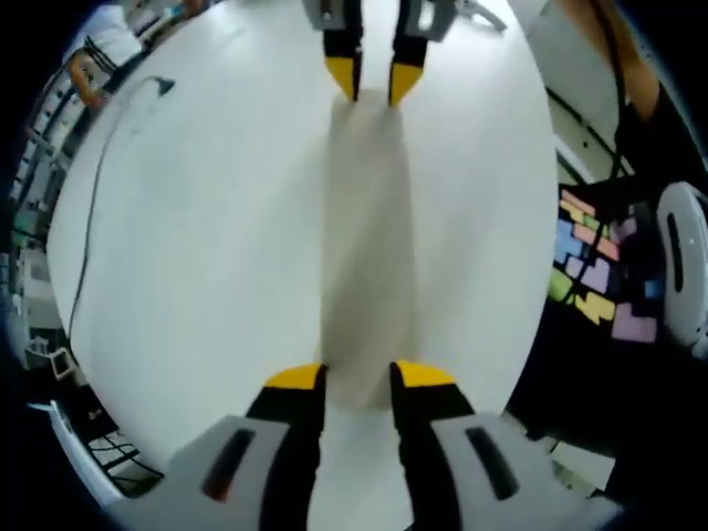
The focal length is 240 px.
lens-to-point x=475, y=216 distance (cm) ... 17.1
point x=314, y=112 camera depth (cm) ... 18.6
sensor-to-big white table at x=199, y=254 distance (cm) ... 16.3
point x=347, y=95 distance from viewpoint (cm) ... 15.6
point x=238, y=311 camera range (cm) ... 15.7
relative depth point x=226, y=210 wrt point x=350, y=350 (cm) ... 2.7
point x=339, y=256 distance from lens (cm) ... 15.7
